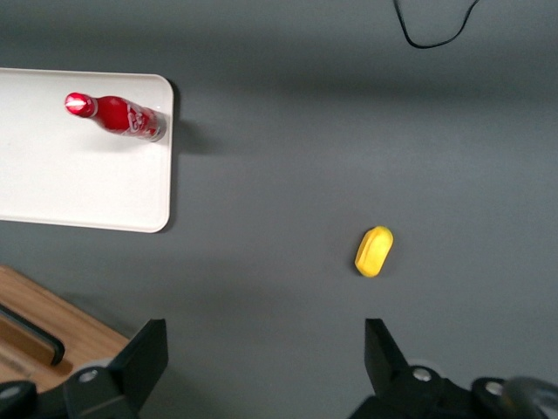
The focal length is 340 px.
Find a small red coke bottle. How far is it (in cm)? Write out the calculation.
Location: (119, 115)
Edge pixels: (109, 131), (122, 98)
Apparent size = √((122 - 109)² + (131 - 98)²) = 35 px
Actual size ≈ 4.9 cm
Distance = focal length × actual size / apparent size = 340 × 4.9 / 35 = 47.6 cm
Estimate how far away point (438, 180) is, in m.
0.544
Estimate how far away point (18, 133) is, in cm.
59.2
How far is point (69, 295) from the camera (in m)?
0.614
